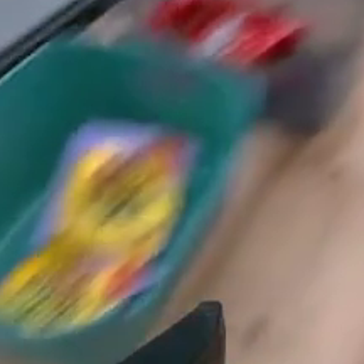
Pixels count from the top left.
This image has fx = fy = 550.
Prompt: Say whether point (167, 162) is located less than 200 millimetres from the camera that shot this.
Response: No.

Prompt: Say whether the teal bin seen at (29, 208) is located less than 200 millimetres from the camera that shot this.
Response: No.

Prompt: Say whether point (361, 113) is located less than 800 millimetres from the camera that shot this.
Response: Yes.

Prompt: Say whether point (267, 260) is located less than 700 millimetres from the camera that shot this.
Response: Yes.

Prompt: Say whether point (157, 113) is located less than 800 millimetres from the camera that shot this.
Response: Yes.

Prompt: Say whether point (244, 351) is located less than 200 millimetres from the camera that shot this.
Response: No.

